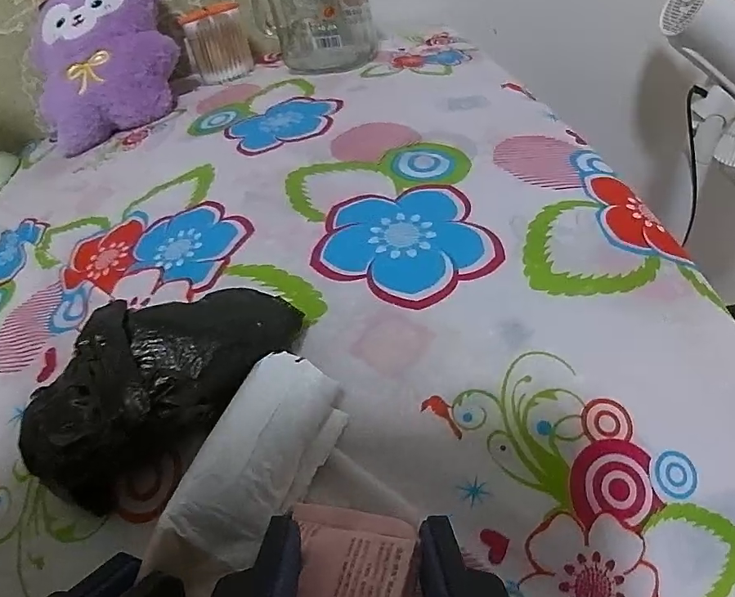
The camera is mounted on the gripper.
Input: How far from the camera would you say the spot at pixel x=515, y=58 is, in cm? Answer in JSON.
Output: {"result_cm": 56.1}
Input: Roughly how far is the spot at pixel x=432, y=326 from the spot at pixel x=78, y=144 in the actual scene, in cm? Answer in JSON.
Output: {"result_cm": 39.5}
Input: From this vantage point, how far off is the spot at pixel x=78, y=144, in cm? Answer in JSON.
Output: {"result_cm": 39.9}
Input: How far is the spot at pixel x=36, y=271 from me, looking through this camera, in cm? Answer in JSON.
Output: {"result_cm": 26.8}
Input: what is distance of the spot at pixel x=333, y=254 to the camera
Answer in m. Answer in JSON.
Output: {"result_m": 0.219}
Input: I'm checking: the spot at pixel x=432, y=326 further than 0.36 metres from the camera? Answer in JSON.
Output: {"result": false}
